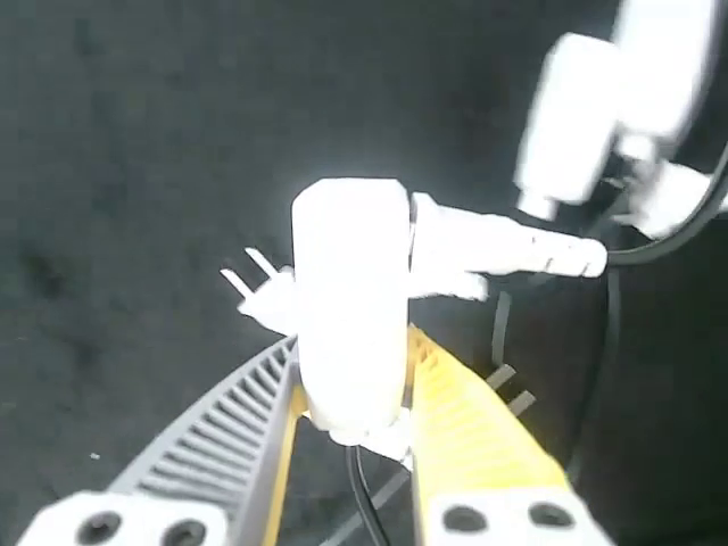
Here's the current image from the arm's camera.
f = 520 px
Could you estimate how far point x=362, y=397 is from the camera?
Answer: 11.1 centimetres
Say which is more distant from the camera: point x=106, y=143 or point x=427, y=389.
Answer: point x=106, y=143
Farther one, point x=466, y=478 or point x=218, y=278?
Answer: point x=218, y=278
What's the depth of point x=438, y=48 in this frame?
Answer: 19.6 centimetres
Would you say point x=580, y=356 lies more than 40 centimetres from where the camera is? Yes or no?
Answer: no
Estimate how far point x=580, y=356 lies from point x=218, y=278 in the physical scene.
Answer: 14.7 centimetres
